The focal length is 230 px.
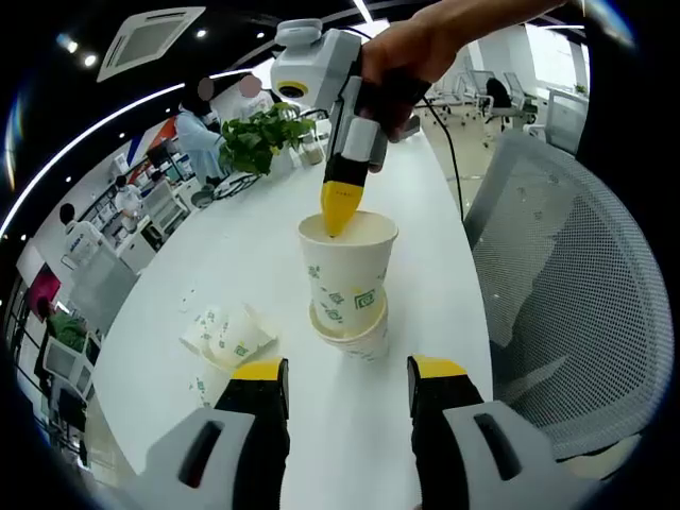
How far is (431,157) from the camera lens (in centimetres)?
57.9

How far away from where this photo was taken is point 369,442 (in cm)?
17.3

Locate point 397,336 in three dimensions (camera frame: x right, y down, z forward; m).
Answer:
(0.065, 0.100, 0.258)

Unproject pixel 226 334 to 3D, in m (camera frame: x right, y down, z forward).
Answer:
(-0.162, 0.109, 0.264)

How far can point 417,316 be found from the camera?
10.57 inches

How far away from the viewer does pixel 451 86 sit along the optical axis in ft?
10.230

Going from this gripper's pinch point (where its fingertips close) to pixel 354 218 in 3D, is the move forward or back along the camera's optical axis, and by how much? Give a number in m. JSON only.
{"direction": "forward", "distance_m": 0.066}

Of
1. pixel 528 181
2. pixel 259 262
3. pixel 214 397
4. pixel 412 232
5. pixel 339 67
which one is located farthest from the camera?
pixel 259 262

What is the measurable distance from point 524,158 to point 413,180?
0.300 meters

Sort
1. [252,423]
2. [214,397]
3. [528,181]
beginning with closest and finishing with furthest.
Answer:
1. [252,423]
2. [214,397]
3. [528,181]

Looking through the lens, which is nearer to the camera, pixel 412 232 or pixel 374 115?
pixel 374 115

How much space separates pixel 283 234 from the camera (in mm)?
510

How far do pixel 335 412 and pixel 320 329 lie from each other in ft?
0.399

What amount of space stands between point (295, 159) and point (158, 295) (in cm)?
79.3

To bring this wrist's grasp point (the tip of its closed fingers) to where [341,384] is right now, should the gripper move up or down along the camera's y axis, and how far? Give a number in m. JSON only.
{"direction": "down", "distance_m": 0.102}

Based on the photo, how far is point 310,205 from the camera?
567 mm

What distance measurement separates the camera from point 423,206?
42.5 cm

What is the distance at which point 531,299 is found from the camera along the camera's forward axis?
21.5 cm

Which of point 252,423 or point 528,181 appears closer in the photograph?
point 252,423

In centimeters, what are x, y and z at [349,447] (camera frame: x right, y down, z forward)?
(0.4, 20.6, 17.4)

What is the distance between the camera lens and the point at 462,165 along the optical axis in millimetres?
1996

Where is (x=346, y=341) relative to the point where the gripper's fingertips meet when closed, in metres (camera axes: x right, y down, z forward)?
(0.004, 0.020, 0.049)

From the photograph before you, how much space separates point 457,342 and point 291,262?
1.044 ft

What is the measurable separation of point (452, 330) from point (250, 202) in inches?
29.53

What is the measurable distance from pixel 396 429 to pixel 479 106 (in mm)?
3033

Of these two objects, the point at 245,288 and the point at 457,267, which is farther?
the point at 245,288

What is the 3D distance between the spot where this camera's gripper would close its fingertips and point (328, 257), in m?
0.051
